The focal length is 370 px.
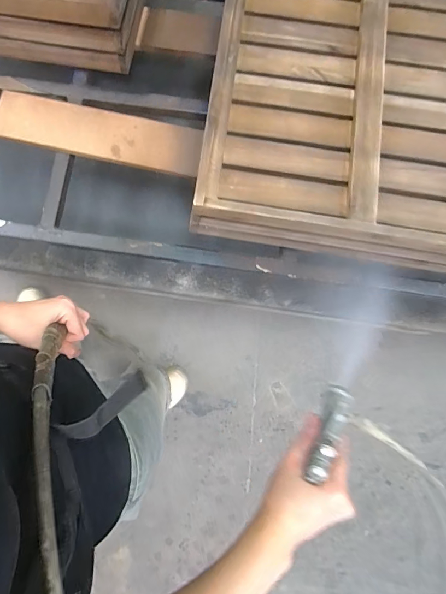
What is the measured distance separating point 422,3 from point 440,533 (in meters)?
1.396

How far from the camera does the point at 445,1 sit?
681 mm

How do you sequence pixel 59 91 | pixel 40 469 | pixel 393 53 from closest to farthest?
1. pixel 40 469
2. pixel 393 53
3. pixel 59 91

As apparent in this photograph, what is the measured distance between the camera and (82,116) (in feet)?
2.332

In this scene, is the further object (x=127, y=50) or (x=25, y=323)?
(x=127, y=50)

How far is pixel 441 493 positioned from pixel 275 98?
4.466 feet

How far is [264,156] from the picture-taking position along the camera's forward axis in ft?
1.987

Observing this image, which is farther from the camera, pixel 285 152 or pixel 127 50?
pixel 127 50

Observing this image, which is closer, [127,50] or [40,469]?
[40,469]

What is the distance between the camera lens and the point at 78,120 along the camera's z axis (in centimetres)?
70.7

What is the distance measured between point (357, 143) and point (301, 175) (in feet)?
0.356

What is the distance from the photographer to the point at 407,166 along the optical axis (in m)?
0.640

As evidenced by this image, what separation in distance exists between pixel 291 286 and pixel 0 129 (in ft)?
2.434

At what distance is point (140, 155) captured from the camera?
2.331 ft

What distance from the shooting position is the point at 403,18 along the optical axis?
0.664m

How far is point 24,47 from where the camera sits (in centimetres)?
67.5

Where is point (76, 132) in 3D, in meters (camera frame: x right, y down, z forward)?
(-0.313, -0.352, 0.702)

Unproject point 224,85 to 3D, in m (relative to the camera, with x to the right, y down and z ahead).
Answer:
(0.000, -0.358, 0.583)

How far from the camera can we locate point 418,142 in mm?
645

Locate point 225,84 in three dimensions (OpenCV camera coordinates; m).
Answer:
(0.001, -0.360, 0.584)

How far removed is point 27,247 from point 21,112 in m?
0.337

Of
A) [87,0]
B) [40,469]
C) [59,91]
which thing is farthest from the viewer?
[59,91]

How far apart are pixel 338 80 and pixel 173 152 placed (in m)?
0.317
